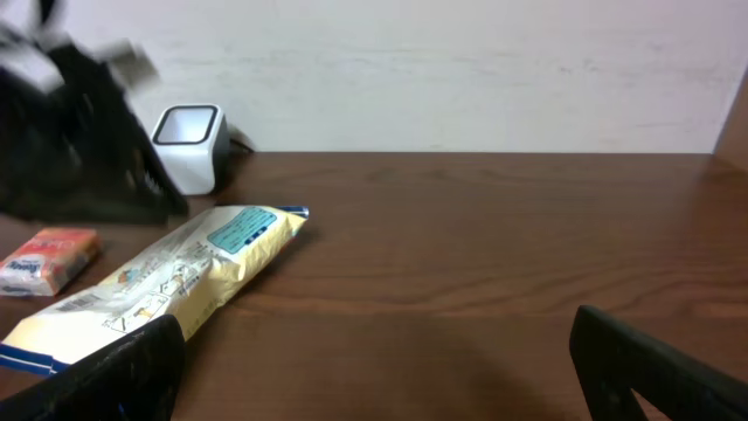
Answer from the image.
Q: Would the gripper still be short of the red-orange packet at (x=44, y=263) after advancing 40 centimetres in the direction it points?
A: no
Q: How far is it, along the gripper's heading, from the fingertips to the long white snack bag at (x=180, y=280) (centimetres)? Roughly is fine. Leave out the unit.
A: 18
Q: What left-right shift would put the TCP in line with the red-orange packet at (x=44, y=263) (centimetres)? Roughly is fine. Leave out the unit. Positive means right.
A: -29
Q: Where is the long white snack bag at (x=180, y=280) left-right relative to the gripper fingers, and how far (centimetres)? Roughly is fine. Leave out the unit. Count right as positive.
A: -15
